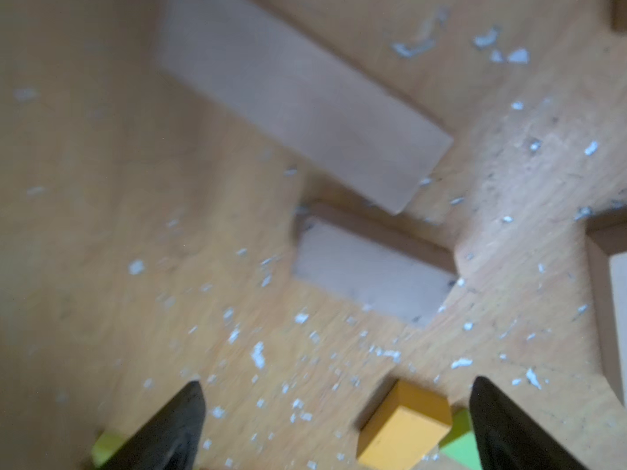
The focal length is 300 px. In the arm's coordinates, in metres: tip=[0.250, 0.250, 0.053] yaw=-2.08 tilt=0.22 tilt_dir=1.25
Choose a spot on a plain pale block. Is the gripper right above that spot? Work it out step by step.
Plain pale block: pixel (380, 268)
Spot straight below the gripper: (353, 292)
Offset right in the picture ≈ 0.011 m
Offset up in the picture ≈ 0.022 m
Picture right, in the arm's axes = (cos(yaw), sin(yaw)) = (cos(-2.08), sin(-2.08)) = (-0.487, -0.873)
Picture up, in the arm's axes = (-sin(yaw), cos(yaw)) = (0.873, -0.487)
Move = offset right · picture right + offset up · picture up = 0.011 · (-0.487, -0.873) + 0.022 · (0.873, -0.487) = (0.014, -0.020) m
New position = tip + move = (0.250, 0.250) + (0.014, -0.020) = (0.264, 0.230) m
Length of the move = √(0.014² + (-0.020)²) = 0.024 m
Lined up (within 0.02 m)? 0.024 ≥ 0.02, so no
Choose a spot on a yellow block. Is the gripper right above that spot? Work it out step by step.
Yellow block: pixel (410, 422)
Spot straight below the gripper: (353, 292)
Offset right in the picture ≈ 0.032 m
Offset up in the picture ≈ -0.060 m
Picture right, in the arm's axes = (cos(yaw), sin(yaw)) = (cos(-2.08), sin(-2.08)) = (-0.487, -0.873)
Picture up, in the arm's axes = (-sin(yaw), cos(yaw)) = (0.873, -0.487)
Move = offset right · picture right + offset up · picture up = 0.032 · (-0.487, -0.873) + (-0.060) · (0.873, -0.487) = (-0.068, 0.001) m
New position = tip + move = (0.250, 0.250) + (-0.068, 0.001) = (0.182, 0.251) m
Length of the move = √((-0.068)² + 0.001²) = 0.068 m
Lined up (within 0.02 m)? 0.068 ≥ 0.02, so no
